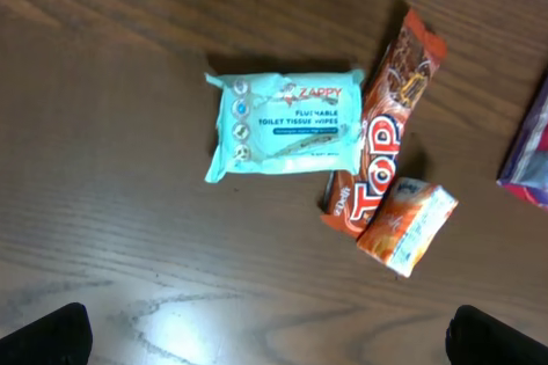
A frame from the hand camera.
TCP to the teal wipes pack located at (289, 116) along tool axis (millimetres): 200
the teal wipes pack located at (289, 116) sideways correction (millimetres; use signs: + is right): 16
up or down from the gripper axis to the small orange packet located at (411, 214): down
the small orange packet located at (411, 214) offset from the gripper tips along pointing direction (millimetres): 179
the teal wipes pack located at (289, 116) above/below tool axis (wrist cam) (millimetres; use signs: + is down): -2
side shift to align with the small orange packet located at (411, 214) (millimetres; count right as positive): 110
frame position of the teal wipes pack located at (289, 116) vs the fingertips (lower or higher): higher
